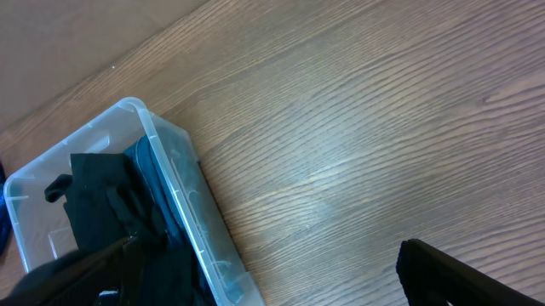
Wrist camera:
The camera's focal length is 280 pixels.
Question: Does pixel x=509, y=173 lie beyond 0.2 m of the camera?
Answer: yes

Question: How far would I have to move to get from pixel x=68, y=39 to pixel x=159, y=257 in a straight line? (Unit: meters) Use a full sentence.
Answer: As the crow flies, pixel x=68, y=39 to pixel x=159, y=257 is 0.417 m.

Question: Length of the straight line joining pixel x=509, y=173 and pixel x=261, y=241? (Unit: meters) Use a full sentence.
Answer: The distance from pixel x=509, y=173 to pixel x=261, y=241 is 0.364 m.

Question: Which is the more distant of pixel x=96, y=274 and pixel x=159, y=257? Use a full sentence.
Answer: When pixel x=96, y=274 and pixel x=159, y=257 are compared by camera distance, the farther is pixel x=159, y=257.

Question: What's the front-to-back distance from pixel x=261, y=241 to pixel x=118, y=36, relative to the camera? (Unit: meters) Use a full sentence.
Answer: The camera's distance to pixel x=118, y=36 is greater than its distance to pixel x=261, y=241 by 0.070 m.

Question: Quick check: how far is pixel x=370, y=177 from pixel x=118, y=36? (Unit: meters) Use a full sentence.
Answer: Pixel x=118, y=36 lies at a distance from pixel x=370, y=177 of about 0.516 m.

Question: Taking pixel x=370, y=177 as the reference, how far behind it is pixel x=68, y=39 in depth? (Unit: meters) Use a full sentence.
Answer: In this image, pixel x=68, y=39 is behind pixel x=370, y=177 by roughly 0.071 m.

